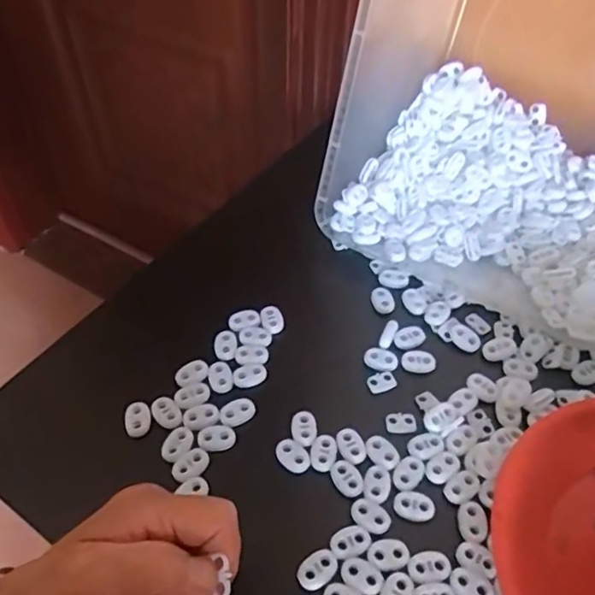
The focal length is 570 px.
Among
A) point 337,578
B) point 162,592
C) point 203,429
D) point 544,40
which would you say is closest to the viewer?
point 162,592

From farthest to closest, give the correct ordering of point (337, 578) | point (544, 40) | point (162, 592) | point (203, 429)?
1. point (544, 40)
2. point (203, 429)
3. point (337, 578)
4. point (162, 592)

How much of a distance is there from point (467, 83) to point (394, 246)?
15.5 cm

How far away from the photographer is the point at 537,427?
33.6 centimetres

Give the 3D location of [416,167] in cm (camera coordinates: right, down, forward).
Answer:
(9.5, -10.4, 45.8)

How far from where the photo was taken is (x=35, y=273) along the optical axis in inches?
64.05

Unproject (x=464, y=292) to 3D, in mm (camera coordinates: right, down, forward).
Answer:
(124, -3, 426)

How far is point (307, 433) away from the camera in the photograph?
1.158 feet

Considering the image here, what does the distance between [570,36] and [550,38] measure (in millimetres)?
15

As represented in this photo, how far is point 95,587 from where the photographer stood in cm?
22.9

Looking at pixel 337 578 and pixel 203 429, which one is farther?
pixel 203 429

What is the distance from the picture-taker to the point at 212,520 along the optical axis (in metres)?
0.253

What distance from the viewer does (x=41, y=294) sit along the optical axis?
1.691 metres

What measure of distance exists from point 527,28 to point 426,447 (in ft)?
1.097

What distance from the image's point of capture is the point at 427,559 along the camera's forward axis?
30.8 centimetres

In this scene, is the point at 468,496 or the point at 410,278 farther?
the point at 410,278

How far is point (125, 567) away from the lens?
23.3 centimetres

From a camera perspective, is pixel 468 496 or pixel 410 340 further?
pixel 410 340

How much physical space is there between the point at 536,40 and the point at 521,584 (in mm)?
390

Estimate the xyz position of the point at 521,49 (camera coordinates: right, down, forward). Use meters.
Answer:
(0.178, -0.198, 0.456)

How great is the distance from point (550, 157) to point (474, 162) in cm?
6.0

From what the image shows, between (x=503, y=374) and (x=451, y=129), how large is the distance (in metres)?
0.207

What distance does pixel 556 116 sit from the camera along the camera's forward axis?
1.544 feet
